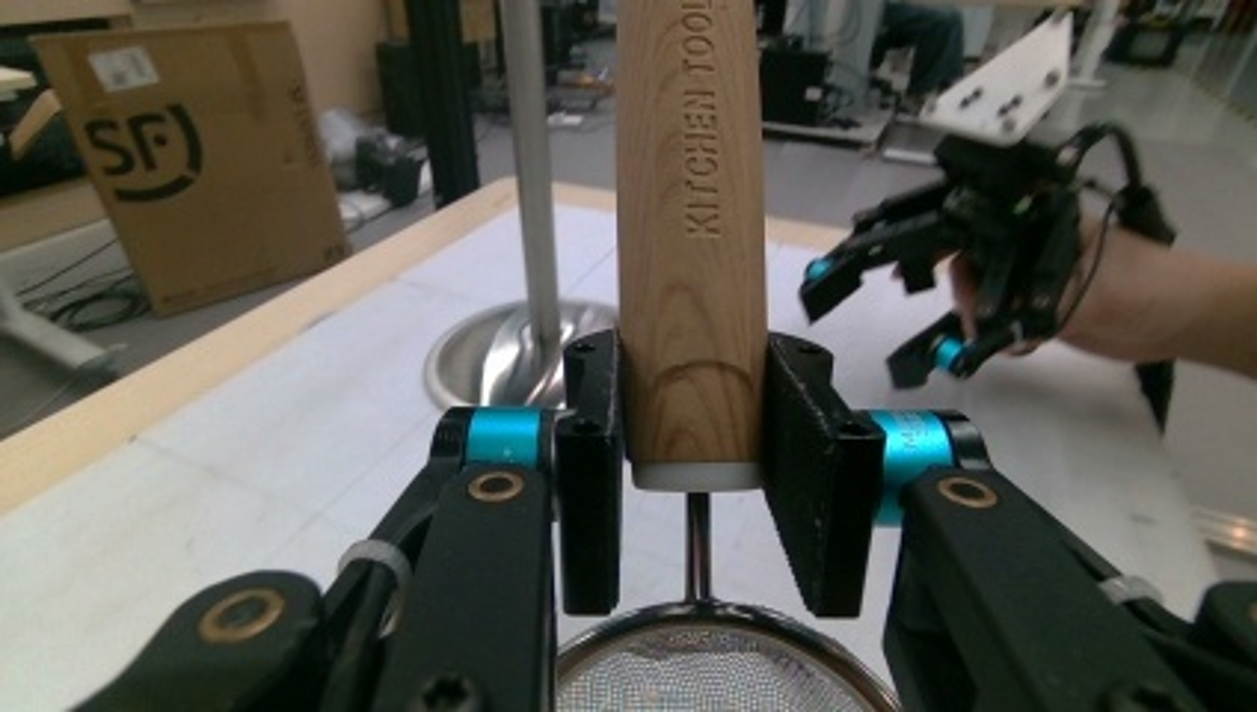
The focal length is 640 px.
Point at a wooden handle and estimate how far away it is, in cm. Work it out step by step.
Position in the image: (686, 72)
Edge pixels: (621, 247), (763, 243)
Span in the image = sqrt((763 - 621)^2 + (247 - 243)^2) = 142 px
Real span ≈ 2.3 cm
Distance = focal length * real span / span in the image = 640 * 2.3 / 142 = 10.4 cm
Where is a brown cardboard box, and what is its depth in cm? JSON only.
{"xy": [185, 102], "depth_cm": 147.9}
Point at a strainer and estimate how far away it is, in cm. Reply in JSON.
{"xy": [701, 654], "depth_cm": 8.7}
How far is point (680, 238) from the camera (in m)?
0.100
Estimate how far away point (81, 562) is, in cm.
27.0
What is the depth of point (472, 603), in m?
0.053
